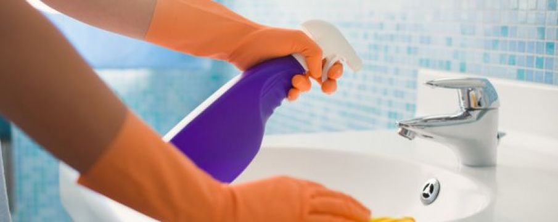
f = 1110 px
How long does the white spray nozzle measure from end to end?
10 centimeters

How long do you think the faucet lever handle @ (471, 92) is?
10 centimeters

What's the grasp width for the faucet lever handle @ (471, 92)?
5 centimeters

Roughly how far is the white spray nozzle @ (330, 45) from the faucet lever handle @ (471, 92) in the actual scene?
20 centimeters

